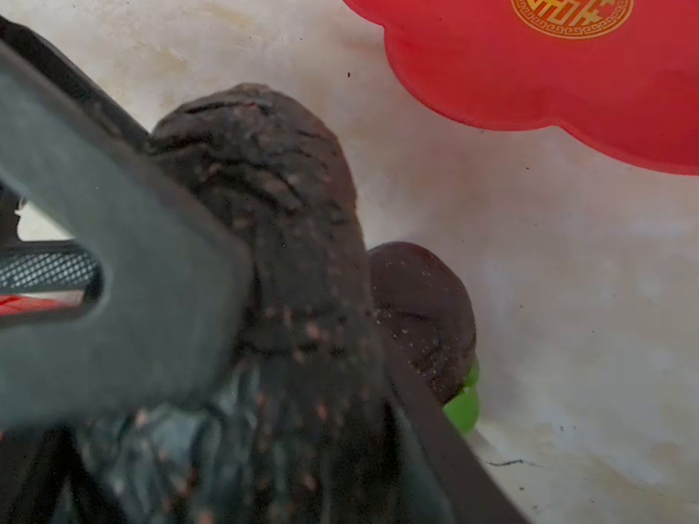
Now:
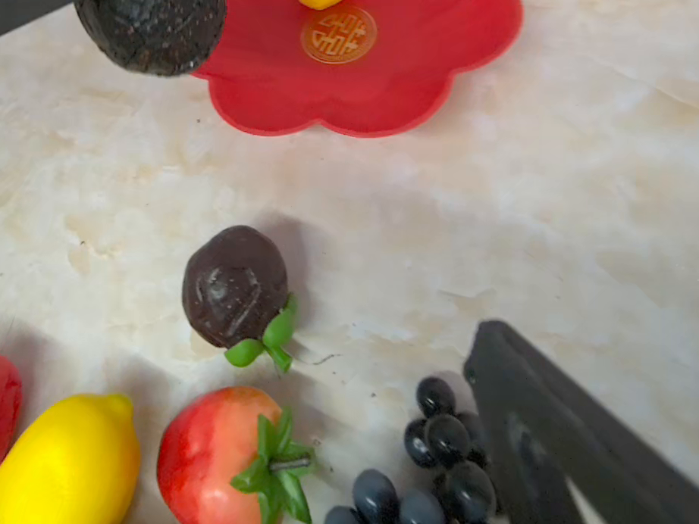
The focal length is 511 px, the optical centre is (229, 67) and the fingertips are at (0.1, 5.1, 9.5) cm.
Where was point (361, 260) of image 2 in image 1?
[580, 334]
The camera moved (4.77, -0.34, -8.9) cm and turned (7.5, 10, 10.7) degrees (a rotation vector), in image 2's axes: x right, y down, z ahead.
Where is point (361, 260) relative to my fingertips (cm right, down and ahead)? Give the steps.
Match in image 1: (580, 334)
Lens distortion: small
With the camera's turn undone = (580, 334) rotated by (-7.5, -10, -10.7) degrees = (526, 329)
Disparity in x = 526 − 361 = 165 px
Pixels from centre = 526 − 229 = 297 px
Depth = (focal length × move right − pixels from centre × move ahead) ÷ disparity = (511 × 4.77 − 297 × (-8.9)) ÷ 165 = (2437.47 − (-2643.3)) ÷ 165 = 5080.77 ÷ 165 = 30.8 cm
Right of the camera ≈ 8.0 cm
Down from the camera ≈ 10.9 cm
From the fingertips = (right, down, depth) − fingertips = (8.0, 10.9, 30.8) − (0.1, 5.1, 9.5) = (7.9, 5.8, 21.3) cm
Between the fingers? no
